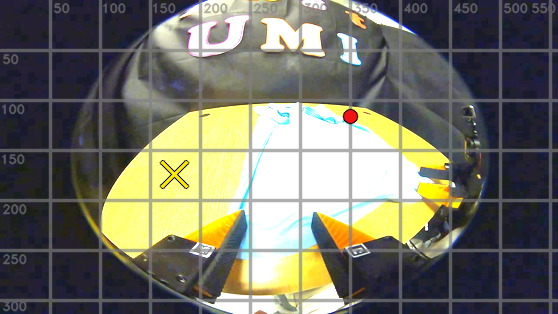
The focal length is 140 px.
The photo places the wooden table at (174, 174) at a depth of 210 mm.
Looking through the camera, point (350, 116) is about 534 mm away.
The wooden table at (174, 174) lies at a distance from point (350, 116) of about 661 mm.
